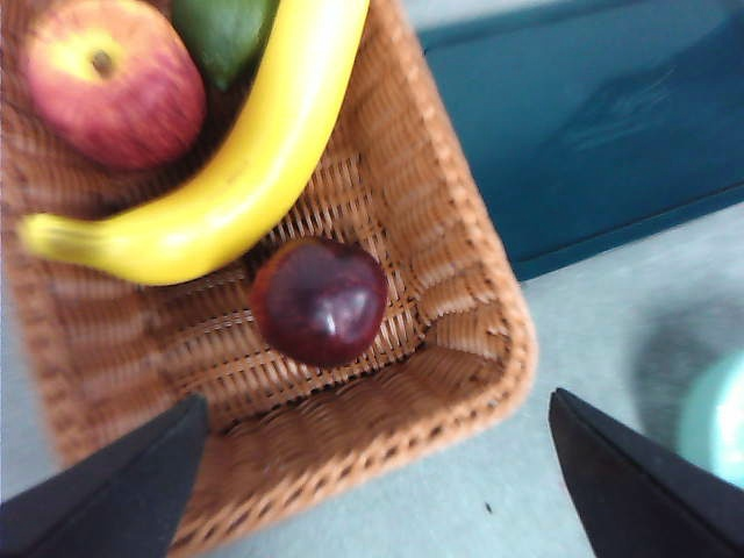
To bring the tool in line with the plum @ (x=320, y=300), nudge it left.
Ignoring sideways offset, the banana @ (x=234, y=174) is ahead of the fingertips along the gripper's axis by 0.132 m.
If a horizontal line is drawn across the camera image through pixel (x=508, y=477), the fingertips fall above it.
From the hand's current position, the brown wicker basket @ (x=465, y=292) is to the right.
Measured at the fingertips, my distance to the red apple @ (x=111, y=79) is 0.177 m.
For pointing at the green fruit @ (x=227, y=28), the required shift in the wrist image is up.
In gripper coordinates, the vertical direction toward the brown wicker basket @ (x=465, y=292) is down.
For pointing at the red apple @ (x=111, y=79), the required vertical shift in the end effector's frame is up.
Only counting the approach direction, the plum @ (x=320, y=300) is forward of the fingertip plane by 0.091 m.
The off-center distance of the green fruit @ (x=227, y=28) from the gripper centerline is 0.071 m left.
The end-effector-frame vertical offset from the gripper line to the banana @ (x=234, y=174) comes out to 0.032 m up.
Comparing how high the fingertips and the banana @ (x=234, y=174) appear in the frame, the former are lower.
